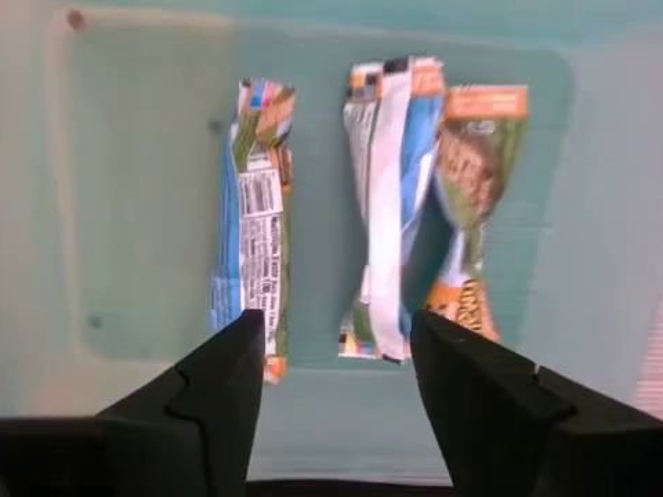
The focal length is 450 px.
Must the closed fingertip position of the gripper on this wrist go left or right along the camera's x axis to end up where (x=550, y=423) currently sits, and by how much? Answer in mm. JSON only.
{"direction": "right", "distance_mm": 27}

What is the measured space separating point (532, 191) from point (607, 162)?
0.04 metres

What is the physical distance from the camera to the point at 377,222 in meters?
0.18

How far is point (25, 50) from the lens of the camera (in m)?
0.18

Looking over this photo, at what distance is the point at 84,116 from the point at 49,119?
1.6 cm

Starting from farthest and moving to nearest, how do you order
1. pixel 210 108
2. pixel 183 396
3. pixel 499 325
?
1. pixel 499 325
2. pixel 210 108
3. pixel 183 396

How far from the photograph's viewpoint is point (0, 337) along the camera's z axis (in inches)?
8.39

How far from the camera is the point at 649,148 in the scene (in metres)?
0.23

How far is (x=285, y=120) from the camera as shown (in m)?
0.17

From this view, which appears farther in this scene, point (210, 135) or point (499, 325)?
point (499, 325)

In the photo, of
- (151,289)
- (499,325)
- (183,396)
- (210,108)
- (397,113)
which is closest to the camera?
(183,396)

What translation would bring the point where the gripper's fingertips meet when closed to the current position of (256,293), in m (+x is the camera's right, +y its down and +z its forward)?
(-0.034, 0.000, 0.079)

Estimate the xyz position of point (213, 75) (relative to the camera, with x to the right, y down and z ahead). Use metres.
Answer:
(-0.052, -0.076, 0.192)

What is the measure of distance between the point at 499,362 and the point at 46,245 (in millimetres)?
208

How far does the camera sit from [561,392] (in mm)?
68

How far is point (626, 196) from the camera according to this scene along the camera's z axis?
235 mm

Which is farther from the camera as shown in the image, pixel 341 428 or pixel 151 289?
pixel 341 428

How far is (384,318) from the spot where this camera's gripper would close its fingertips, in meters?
0.09

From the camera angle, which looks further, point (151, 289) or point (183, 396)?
point (151, 289)

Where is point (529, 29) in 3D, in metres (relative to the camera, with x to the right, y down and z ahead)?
(0.087, -0.097, 0.205)

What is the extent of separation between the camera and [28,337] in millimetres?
215

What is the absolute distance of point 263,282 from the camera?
188 millimetres

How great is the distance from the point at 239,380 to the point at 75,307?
7.06 inches

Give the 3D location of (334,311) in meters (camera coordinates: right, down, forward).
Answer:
(0.001, 0.032, 0.231)

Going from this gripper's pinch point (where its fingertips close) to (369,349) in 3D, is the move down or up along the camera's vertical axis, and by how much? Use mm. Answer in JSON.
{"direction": "down", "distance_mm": 26}

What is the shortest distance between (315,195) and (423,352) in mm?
126
